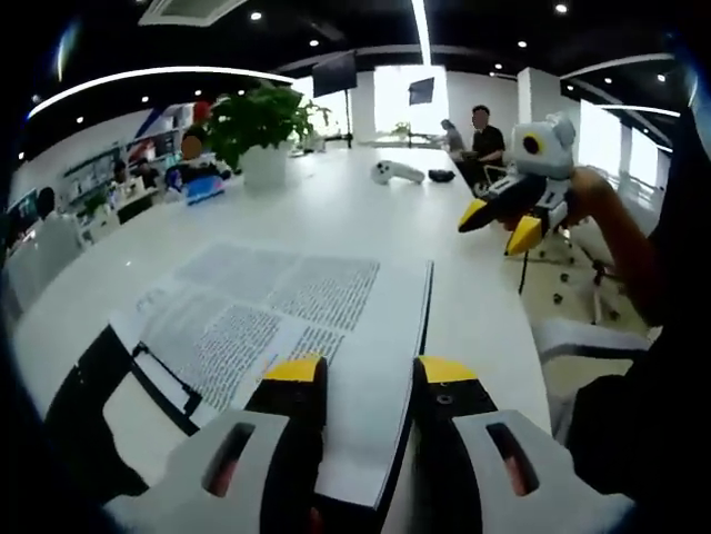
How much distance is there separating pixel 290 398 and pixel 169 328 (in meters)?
0.153

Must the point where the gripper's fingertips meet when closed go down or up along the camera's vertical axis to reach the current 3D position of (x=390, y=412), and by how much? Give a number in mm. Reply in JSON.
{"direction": "down", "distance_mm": 24}

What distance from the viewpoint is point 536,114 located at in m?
3.021

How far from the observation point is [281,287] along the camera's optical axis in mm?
191

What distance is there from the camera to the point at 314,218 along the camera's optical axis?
14.41 inches

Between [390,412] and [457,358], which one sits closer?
[390,412]

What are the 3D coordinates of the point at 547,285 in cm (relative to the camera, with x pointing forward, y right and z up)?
(132.5, 130.9, -17.4)

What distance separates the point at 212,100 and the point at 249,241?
644.6 cm

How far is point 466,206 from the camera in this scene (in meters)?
0.402

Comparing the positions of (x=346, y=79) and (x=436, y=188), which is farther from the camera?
(x=346, y=79)

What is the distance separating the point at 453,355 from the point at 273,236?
275 mm

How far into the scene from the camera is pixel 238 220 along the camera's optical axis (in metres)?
0.388

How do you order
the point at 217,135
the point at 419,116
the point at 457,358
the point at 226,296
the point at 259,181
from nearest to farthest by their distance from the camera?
the point at 457,358
the point at 226,296
the point at 217,135
the point at 259,181
the point at 419,116

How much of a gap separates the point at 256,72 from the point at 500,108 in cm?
568.8

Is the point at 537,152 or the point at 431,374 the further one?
the point at 537,152

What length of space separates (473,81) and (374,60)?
2.253 m

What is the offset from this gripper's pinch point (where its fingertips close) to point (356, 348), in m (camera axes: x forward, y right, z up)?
(0.011, -0.003, -0.002)

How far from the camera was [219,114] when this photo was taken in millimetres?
434

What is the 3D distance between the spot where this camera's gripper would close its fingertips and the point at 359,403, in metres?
0.030

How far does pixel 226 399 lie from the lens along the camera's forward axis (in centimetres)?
9.9

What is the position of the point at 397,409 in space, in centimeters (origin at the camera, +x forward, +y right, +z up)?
(9.9, 1.5, -7.4)

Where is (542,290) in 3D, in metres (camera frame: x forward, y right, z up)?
(1.283, 1.222, -0.205)

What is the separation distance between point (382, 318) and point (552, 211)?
0.650ft

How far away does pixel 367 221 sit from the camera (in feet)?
1.127

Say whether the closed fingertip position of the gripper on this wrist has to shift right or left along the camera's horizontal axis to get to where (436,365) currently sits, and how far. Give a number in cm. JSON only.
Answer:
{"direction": "right", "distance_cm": 3.5}

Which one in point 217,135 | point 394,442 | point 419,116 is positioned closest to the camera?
point 394,442

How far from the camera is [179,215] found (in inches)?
19.18
